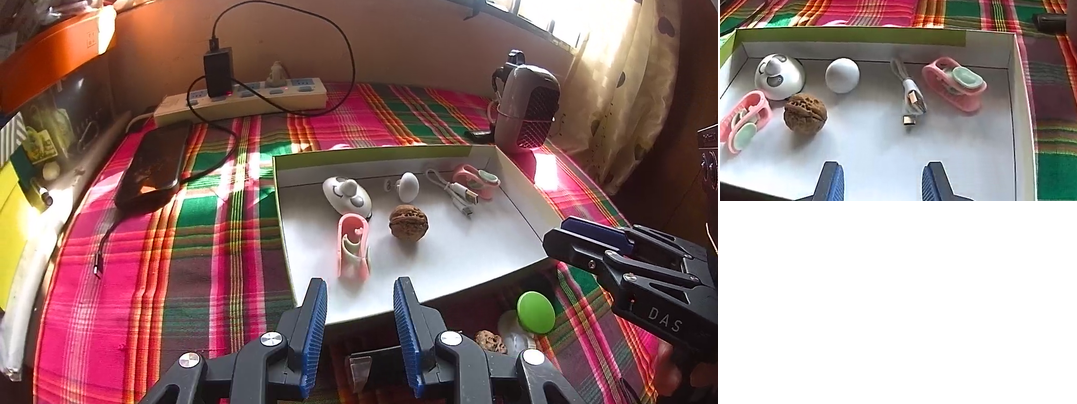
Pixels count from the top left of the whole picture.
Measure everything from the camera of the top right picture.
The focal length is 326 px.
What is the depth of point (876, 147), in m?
0.211
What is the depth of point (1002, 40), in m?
0.226
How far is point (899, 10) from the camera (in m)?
0.333
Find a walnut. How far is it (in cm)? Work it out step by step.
Pixel: (804, 111)
Edge pixels: (785, 102), (823, 127)
Apparent size = √((823 - 785)² + (127 - 102)²) = 45 px
Physical size ≈ 3.0 cm
Distance = focal length · physical size / apparent size = 326 · 3.0 / 45 = 21.7 cm
